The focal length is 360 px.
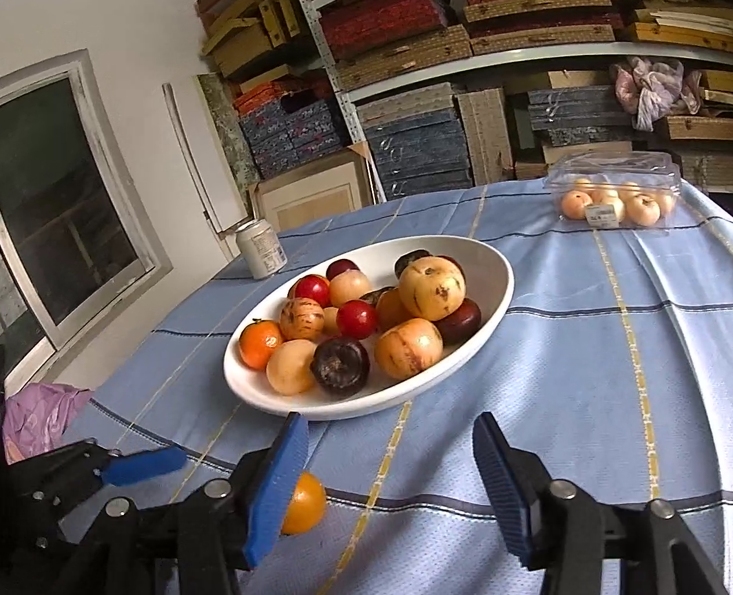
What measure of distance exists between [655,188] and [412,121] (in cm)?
114.5

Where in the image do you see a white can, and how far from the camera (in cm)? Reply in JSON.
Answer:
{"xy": [260, 250], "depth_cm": 54.5}

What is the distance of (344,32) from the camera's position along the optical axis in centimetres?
106.2

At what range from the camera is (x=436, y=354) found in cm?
21.6

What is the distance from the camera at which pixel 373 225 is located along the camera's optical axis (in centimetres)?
61.3

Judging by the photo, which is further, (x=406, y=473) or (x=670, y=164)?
(x=670, y=164)

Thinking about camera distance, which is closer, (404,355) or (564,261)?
(404,355)

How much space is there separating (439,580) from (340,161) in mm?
1476

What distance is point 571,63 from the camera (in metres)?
0.96

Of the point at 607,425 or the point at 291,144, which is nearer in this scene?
the point at 607,425

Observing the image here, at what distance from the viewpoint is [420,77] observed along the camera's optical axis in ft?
3.77

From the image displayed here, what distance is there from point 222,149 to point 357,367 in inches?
67.06

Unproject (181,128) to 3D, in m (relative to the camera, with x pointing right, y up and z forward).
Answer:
(-0.865, 0.804, 1.367)

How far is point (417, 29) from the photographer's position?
98.1 centimetres

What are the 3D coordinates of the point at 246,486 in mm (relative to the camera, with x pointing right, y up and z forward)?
(-31, -47, 77)

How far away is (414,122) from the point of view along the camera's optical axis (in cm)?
128.4

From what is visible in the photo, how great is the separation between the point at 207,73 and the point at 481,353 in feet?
6.38

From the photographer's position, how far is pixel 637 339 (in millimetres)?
196
